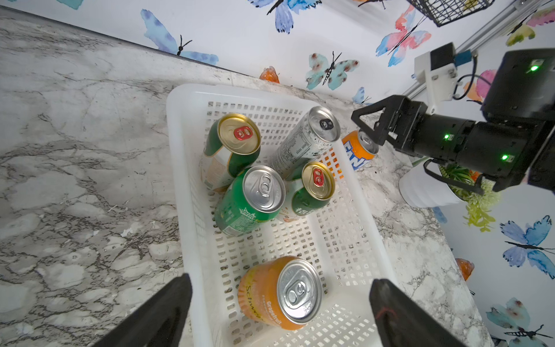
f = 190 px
Checking: how far is the silver can seen at <315, 134> from my camera right now? Depth: 251 millimeters.
Which direction along each gripper axis, and how far, to get the fingertips on the orange can seen at <280, 287>? Should be 0 millimeters to the right, 86 millimeters down and 60 millimeters forward.
How far left/right must the TCP travel to sit in line with the silver can seen at <315, 134>? Just about 45 millimeters to the right.
For this image, determine the depth of the bright green can seen at <251, 203>. 207 millimeters from the camera.
How far off is the white basket seen at <334, 237> from whoever took this picture? Approximately 344 millimeters.
Where is the silver can seen at <315, 134> vertically relative to where my hand is pointing, in the wrist camera image? Shift 20 millimeters up to line up.
